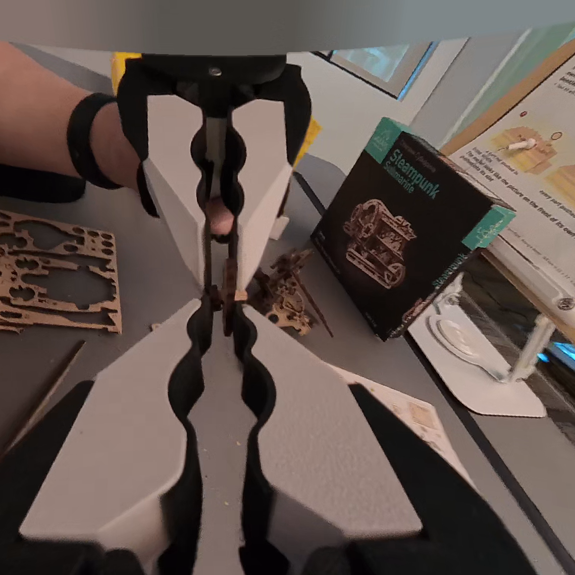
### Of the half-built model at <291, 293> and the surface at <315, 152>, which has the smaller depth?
the half-built model at <291, 293>

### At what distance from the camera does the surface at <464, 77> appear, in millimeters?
3384 millimeters

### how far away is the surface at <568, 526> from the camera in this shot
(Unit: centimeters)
38.4 centimeters

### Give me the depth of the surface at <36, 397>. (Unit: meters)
0.217 meters

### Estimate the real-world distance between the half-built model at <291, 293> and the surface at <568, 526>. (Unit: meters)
0.328 meters

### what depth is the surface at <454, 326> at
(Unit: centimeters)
57.6 centimeters

